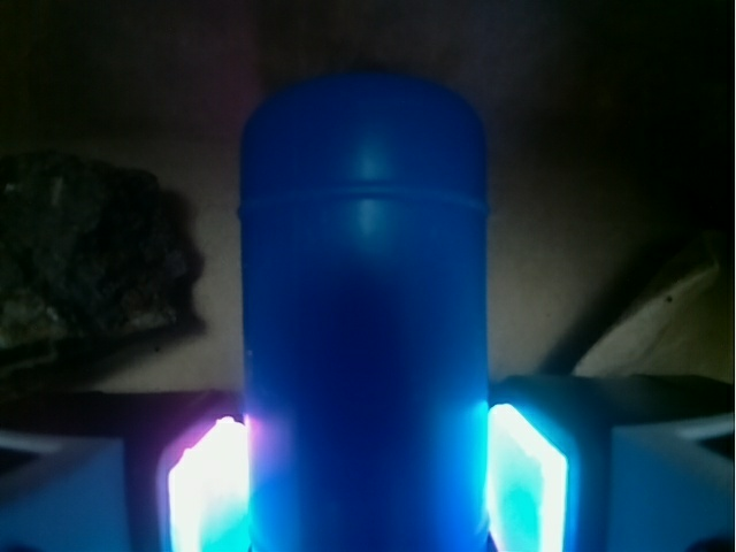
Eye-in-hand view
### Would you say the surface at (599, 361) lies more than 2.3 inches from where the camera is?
yes

